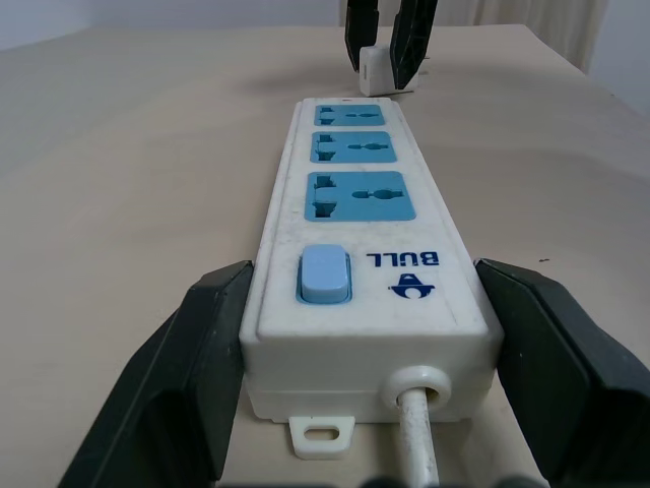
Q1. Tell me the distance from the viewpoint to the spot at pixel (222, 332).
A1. About 0.075 metres

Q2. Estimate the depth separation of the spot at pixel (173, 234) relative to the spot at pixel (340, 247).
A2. About 0.069 metres

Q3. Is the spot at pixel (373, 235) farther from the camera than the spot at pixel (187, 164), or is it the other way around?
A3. The spot at pixel (187, 164)

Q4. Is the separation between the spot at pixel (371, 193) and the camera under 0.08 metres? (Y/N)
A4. N

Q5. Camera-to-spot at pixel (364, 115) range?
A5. About 0.198 metres

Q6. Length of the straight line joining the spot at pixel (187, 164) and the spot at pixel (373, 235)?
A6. About 0.159 metres

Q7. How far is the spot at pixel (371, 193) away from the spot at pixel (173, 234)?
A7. About 0.089 metres

